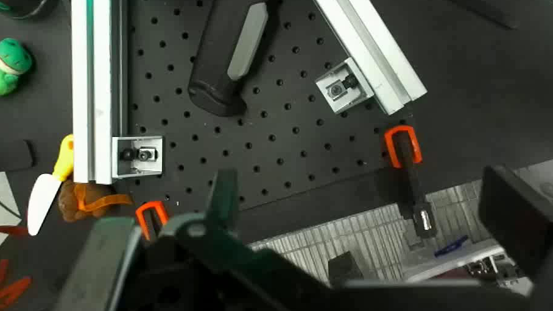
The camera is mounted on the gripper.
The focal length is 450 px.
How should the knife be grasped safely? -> It should be grasped by its handle, keeping clear of the blade.
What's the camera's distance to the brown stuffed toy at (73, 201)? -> 0.481 metres
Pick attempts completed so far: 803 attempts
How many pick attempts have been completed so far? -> A total of 803 attempts have been completed so far.
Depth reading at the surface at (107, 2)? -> 0.436 metres
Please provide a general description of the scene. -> The view looks down on a dark work surface with a perforated area, on which metal profiles with corner brackets and a black-and-grey tool-like object are lying. Small toys and a knife are at the left, while orange-and-black clamp-like items are near the lower edge of the surface. Dark parts of what appears to be the gripper fill much of the foreground.
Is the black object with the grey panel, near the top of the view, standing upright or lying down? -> It appears to be lying down on the surface.
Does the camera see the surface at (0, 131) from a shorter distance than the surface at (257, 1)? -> No
